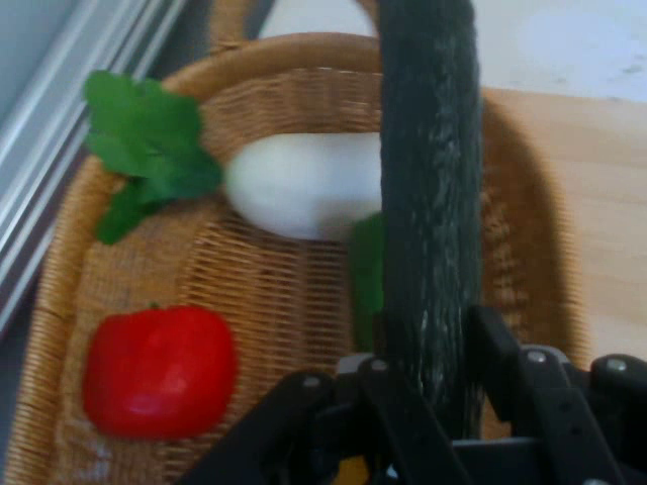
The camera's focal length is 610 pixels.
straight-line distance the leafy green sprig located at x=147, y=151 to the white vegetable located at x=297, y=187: 0.088 m
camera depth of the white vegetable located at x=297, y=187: 0.315 m
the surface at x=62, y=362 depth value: 0.296 m
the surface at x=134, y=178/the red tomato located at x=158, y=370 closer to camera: the red tomato located at x=158, y=370
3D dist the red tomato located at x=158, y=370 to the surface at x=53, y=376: 0.054 m
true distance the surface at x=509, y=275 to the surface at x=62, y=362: 0.226 m
